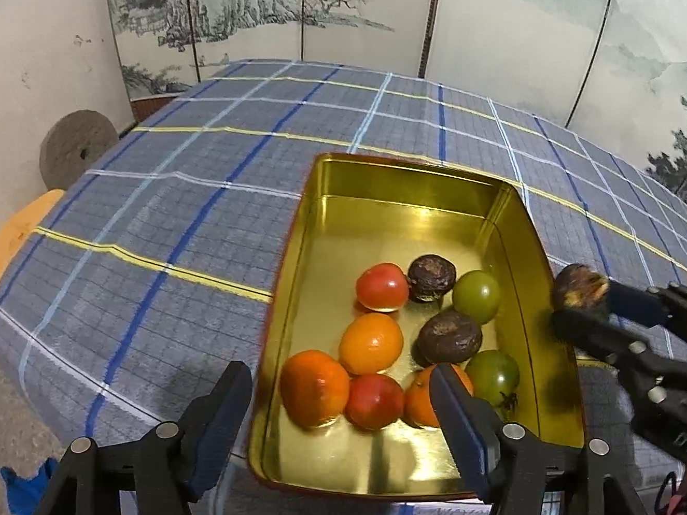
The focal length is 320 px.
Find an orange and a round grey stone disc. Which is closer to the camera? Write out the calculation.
Orange: pixel (373, 339), depth ≈ 17.1 cm
Round grey stone disc: pixel (82, 136), depth ≈ 100.1 cm
Depths: 17.1 < 100.1
Closer to the camera: orange
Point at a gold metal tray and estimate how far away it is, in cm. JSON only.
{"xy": [364, 211], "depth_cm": 27.2}
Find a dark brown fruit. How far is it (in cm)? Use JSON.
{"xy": [431, 276], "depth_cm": 20.9}
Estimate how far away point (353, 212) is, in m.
0.271
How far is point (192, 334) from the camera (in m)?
0.199
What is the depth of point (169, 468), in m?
0.059
